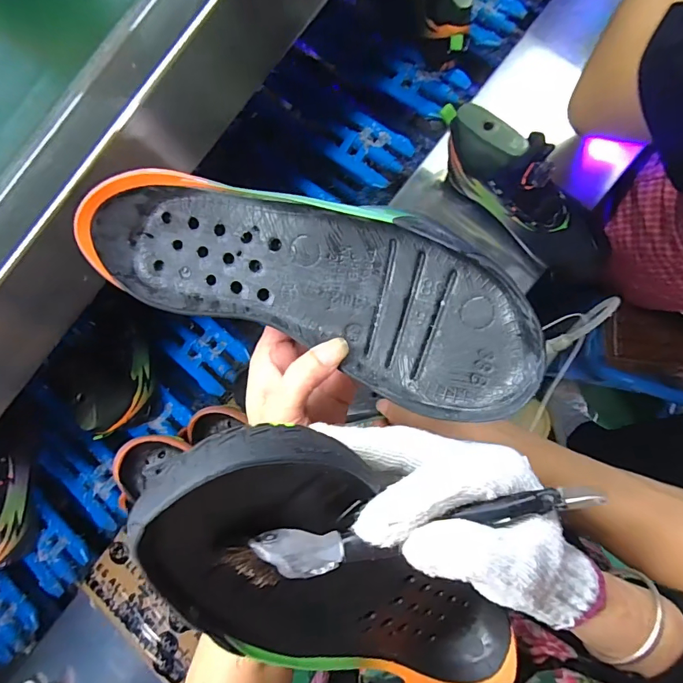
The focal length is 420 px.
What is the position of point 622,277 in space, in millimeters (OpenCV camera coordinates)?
(479, -110, 712)

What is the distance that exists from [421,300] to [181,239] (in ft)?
0.51

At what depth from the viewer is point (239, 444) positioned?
0.14m

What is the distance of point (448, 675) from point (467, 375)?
20.7cm

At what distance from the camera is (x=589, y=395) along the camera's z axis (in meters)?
1.16

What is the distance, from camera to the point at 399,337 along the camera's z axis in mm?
253

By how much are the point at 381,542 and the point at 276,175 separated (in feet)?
2.03

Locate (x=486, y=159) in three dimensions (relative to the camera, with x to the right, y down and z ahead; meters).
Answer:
(0.174, -0.219, 0.504)

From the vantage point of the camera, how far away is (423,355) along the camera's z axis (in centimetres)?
24.8

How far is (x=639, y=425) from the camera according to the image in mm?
1021

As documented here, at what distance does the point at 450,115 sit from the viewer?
0.52 metres

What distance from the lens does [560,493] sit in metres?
0.21

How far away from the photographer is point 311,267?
0.26 m

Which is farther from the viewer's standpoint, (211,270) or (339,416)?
(339,416)

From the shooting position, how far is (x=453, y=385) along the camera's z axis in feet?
0.79

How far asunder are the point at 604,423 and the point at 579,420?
0.09 m

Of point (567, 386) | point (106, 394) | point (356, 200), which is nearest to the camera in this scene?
point (106, 394)

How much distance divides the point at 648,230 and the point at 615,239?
60mm

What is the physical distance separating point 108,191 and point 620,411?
1285 millimetres

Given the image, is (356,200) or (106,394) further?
(356,200)

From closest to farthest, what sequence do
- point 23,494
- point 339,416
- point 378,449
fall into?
point 378,449 < point 339,416 < point 23,494

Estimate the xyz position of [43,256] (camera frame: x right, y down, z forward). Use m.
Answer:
(-0.208, -0.059, 0.291)

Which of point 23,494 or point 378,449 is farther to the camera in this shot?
point 23,494
